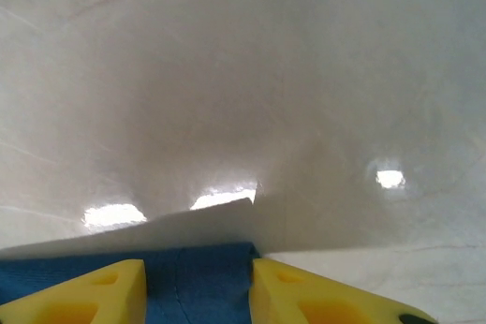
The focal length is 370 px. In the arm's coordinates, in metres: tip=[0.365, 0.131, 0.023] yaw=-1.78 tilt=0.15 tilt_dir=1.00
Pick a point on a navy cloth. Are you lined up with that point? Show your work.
Navy cloth: at (198, 323)
Going straight down, the gripper lands at: (199, 260)
Offset right in the image ≈ 0.000 m
Offset up in the image ≈ -0.020 m
Image right, in the arm's axes = (cos(yaw), sin(yaw)) = (cos(-1.78), sin(-1.78)) = (-0.208, -0.978)
Image up, in the arm's axes = (-sin(yaw), cos(yaw)) = (0.978, -0.208)
Move = offset right * image right + offset up * image up = 0.000 * (-0.208, -0.978) + (-0.020) * (0.978, -0.208) = (-0.020, 0.004) m
Goal = tip + move = (0.365, 0.131) + (-0.020, 0.004) = (0.345, 0.135) m
Distance to move = sqrt((-0.020)^2 + 0.004^2) = 0.02040 m
Lined up (within 0.02 m)? 0.02040 >= 0.02, so no
